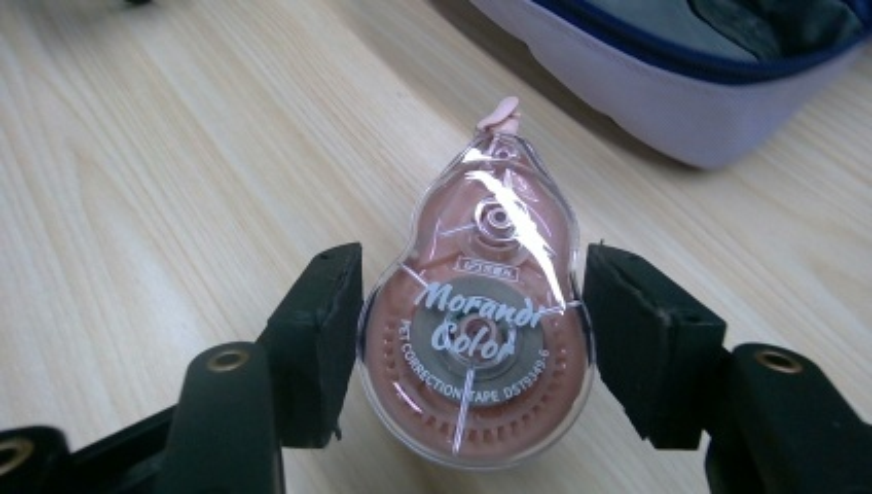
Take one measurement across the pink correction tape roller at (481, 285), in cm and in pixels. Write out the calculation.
True size ≈ 4.1 cm
Edges: (368, 300), (572, 274)
Size in pixels = sqrt((572 - 368)^2 + (300 - 274)^2) = 206 px
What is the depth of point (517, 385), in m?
0.078
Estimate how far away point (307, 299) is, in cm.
7.2
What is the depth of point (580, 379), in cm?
8.3
